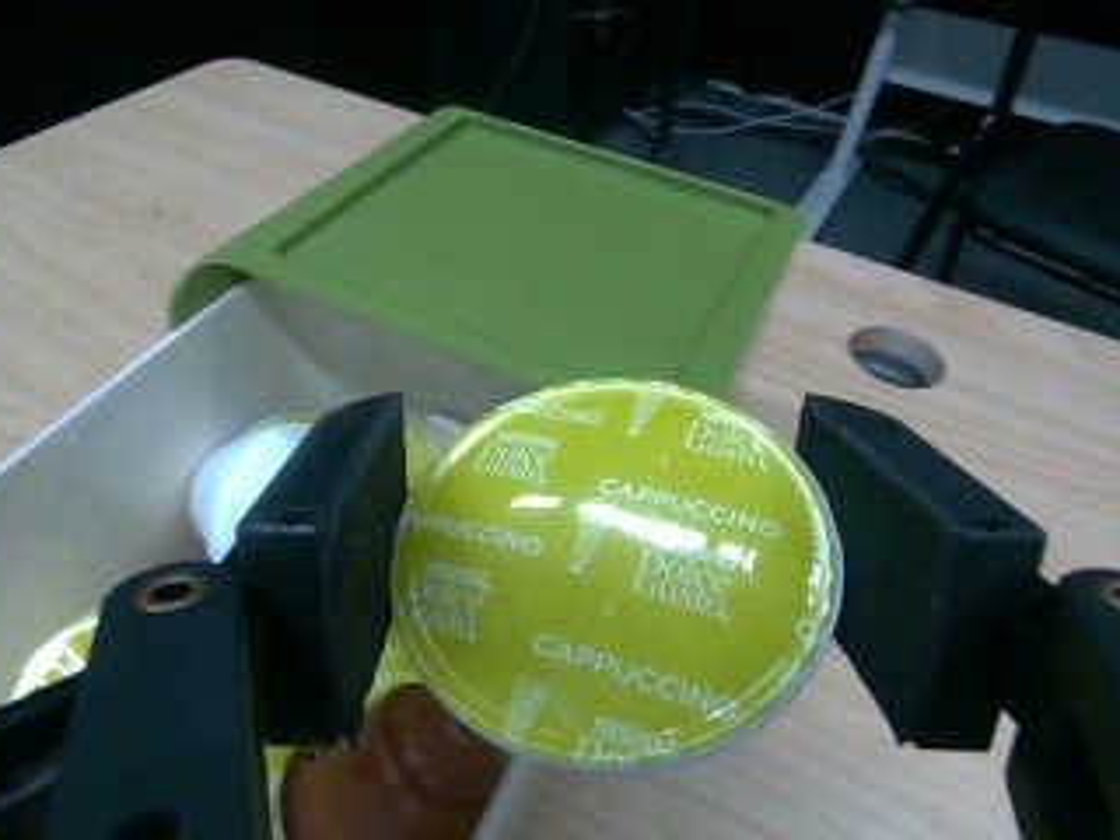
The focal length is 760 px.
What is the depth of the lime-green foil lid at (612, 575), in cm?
7.9
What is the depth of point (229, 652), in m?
0.057
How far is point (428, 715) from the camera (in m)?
0.161
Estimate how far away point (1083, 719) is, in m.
0.057
